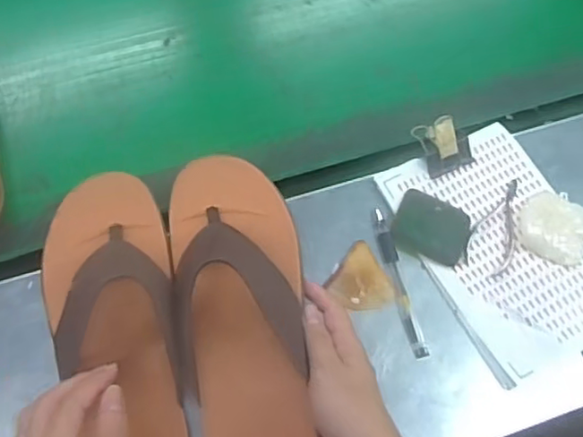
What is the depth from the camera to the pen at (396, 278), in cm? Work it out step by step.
Edge pixels: (374, 209), (421, 359)
Actual size across the line of sight ~ 14.2 cm
Size in pixels = sqrt((421 - 374)**2 + (359 - 209)**2) = 157 px
Focal length ~ 590 px
Depth = focal length * actual size / size in pixels = 590 * 14.2 / 157 = 53.4 cm
